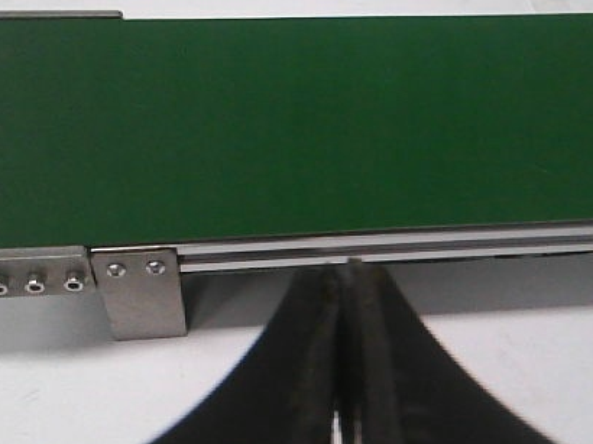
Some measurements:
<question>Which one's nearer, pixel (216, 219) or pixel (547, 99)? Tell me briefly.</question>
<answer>The nearer one is pixel (216, 219).</answer>
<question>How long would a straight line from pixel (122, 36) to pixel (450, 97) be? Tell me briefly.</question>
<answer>The distance is about 17.5 cm.</answer>
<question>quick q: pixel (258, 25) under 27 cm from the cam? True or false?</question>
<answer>False.</answer>
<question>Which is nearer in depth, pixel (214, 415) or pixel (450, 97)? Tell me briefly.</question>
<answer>Should be pixel (214, 415).</answer>
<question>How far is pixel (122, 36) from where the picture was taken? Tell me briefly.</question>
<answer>About 37.5 cm.</answer>
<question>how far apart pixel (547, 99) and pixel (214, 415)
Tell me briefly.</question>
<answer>Roughly 31.9 cm.</answer>
